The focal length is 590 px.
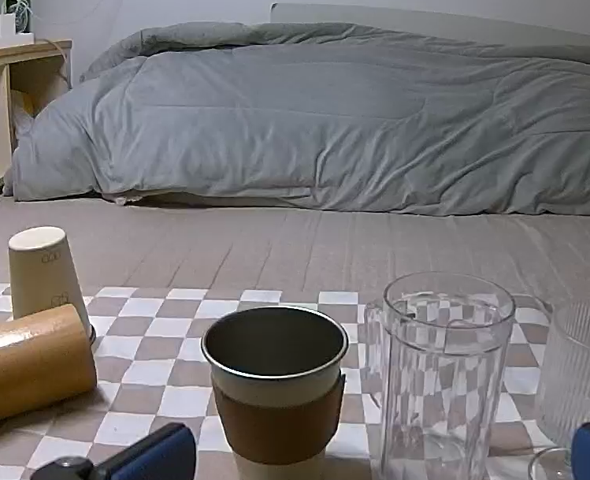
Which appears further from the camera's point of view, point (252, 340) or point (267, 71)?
point (267, 71)

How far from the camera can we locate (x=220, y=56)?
1.321 m

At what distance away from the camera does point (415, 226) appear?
106.5cm

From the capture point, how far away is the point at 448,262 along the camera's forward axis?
89.6 cm

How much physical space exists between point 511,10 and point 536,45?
11.6cm

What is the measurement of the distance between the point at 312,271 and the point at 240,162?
13.98 inches

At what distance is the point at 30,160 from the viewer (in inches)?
44.31

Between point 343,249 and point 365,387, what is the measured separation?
0.517 metres

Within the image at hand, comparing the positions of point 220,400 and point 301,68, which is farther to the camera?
point 301,68

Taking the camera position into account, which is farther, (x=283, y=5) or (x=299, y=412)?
(x=283, y=5)

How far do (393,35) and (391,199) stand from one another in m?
0.500

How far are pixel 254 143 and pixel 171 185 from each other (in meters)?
0.181

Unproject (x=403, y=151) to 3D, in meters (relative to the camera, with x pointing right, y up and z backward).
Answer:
(0.214, 0.177, -1.148)

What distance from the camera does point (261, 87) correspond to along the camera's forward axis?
1.227m

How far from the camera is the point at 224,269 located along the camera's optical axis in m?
0.887

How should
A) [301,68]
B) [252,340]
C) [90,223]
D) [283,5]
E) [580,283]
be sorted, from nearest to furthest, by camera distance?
[252,340], [580,283], [90,223], [301,68], [283,5]

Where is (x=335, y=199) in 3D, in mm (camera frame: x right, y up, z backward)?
(79, 80, -1147)

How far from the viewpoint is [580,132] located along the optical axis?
3.814 ft

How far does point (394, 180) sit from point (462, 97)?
11.13 inches

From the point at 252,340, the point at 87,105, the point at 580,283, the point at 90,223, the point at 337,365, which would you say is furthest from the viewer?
the point at 87,105

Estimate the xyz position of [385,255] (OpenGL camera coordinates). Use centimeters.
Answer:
(14.4, -2.5, -93.0)

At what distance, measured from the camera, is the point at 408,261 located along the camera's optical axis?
0.909 metres

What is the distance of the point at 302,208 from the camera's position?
1161 millimetres
